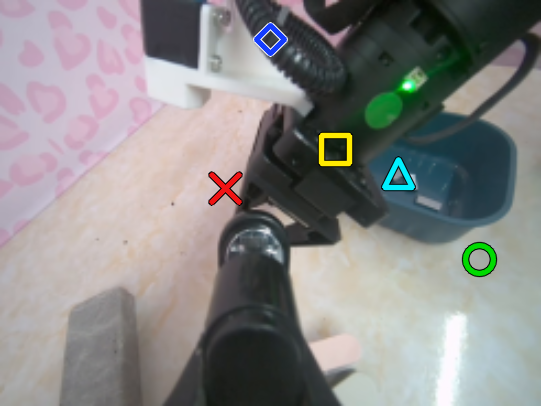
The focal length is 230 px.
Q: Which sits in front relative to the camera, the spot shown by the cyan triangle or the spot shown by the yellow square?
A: The spot shown by the yellow square
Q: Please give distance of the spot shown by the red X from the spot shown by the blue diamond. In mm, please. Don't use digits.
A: Three hundred ten millimetres
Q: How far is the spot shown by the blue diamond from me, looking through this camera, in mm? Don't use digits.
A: Eighty-one millimetres
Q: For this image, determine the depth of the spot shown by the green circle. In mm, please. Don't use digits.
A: Two hundred eighty millimetres
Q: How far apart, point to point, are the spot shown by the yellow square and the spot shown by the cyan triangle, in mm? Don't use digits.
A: Two hundred seventy-nine millimetres
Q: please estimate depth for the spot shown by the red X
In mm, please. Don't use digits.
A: Three hundred seventy-nine millimetres
